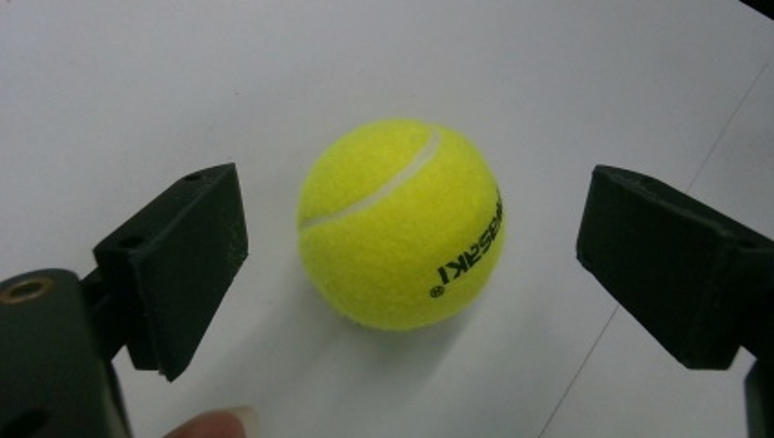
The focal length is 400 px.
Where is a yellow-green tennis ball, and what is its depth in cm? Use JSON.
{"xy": [402, 238], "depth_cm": 10.1}
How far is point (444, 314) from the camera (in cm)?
11.5
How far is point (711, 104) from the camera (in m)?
0.24
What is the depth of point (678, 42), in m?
0.27
